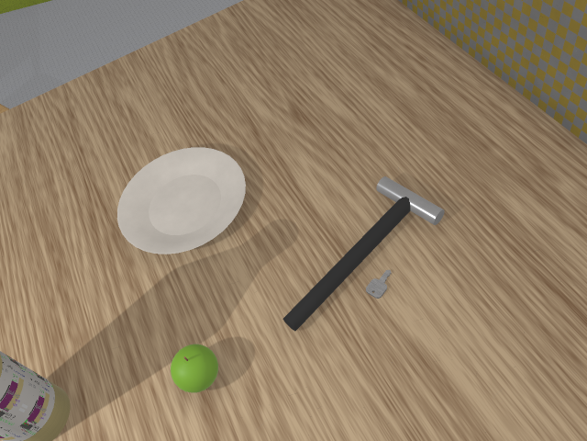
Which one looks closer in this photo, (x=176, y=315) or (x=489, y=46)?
(x=176, y=315)

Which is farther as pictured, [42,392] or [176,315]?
[176,315]

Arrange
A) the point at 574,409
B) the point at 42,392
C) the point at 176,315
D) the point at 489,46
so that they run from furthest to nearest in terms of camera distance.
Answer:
the point at 489,46, the point at 176,315, the point at 42,392, the point at 574,409

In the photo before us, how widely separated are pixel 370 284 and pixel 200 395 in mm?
282

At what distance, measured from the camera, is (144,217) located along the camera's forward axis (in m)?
0.92

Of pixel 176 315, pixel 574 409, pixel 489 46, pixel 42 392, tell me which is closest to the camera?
pixel 574 409

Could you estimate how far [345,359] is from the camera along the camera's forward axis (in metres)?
0.72

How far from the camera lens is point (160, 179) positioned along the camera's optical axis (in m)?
0.96

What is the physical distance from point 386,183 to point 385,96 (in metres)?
0.23

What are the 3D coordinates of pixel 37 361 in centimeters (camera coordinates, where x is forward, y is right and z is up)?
(80.3, -38.5, -21.1)

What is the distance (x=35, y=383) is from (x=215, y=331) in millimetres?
242

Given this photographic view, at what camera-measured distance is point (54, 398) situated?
2.357 ft

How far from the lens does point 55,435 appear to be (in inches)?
28.59

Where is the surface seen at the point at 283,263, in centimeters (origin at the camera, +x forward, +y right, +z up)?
(82.4, -1.5, -6.6)

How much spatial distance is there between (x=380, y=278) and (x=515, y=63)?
1.487 feet

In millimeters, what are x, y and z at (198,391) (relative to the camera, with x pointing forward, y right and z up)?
(707, -125, -226)

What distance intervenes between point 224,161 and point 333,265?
28.7 centimetres

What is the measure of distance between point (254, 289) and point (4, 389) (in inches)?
13.61

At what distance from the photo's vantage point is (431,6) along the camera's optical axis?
105.4 cm

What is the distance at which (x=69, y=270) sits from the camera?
89.2 centimetres

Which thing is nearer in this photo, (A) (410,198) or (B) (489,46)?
(A) (410,198)

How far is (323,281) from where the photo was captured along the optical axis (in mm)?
765

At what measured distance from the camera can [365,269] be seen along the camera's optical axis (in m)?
0.79
